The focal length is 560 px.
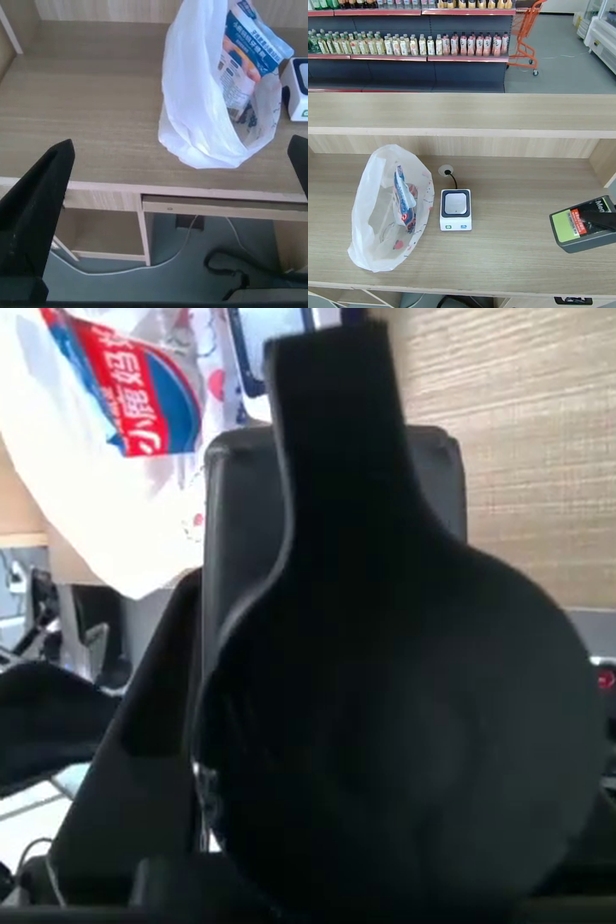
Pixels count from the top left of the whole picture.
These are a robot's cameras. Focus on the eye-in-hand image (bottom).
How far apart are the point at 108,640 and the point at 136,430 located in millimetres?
1702

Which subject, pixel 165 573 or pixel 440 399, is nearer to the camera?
pixel 440 399

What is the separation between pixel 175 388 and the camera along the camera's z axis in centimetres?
51.1

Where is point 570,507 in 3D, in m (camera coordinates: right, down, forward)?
(0.146, -0.061, 0.327)

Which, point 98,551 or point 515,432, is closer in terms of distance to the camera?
point 515,432

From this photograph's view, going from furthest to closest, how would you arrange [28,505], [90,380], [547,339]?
1. [28,505]
2. [90,380]
3. [547,339]

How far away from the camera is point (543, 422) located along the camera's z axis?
332 mm

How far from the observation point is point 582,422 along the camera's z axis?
1.043 ft

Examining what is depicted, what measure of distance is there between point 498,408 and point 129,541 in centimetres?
35.9

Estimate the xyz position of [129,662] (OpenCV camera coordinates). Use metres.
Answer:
(-0.691, 0.181, 2.105)

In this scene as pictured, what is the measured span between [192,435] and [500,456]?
285mm

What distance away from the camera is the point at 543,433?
1.093 ft

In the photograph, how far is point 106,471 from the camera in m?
0.529

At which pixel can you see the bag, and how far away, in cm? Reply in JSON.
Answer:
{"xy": [120, 411], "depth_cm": 47.3}

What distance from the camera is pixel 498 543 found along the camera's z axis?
358 millimetres

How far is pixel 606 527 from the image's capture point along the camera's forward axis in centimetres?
31.6

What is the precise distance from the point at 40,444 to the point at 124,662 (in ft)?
5.677

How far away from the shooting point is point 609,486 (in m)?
0.312
